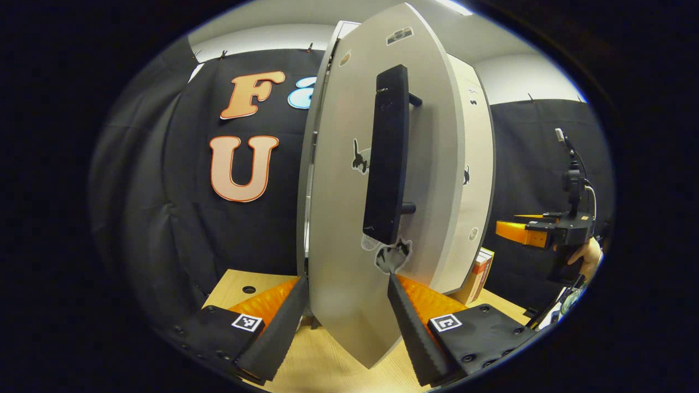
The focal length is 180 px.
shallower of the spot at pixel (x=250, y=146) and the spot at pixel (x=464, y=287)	the spot at pixel (x=464, y=287)
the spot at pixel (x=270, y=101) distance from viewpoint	643 millimetres
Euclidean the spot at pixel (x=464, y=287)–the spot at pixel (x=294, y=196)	809 millimetres
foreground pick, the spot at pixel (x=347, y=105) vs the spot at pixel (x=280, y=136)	the spot at pixel (x=347, y=105)
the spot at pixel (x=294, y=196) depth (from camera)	726 millimetres
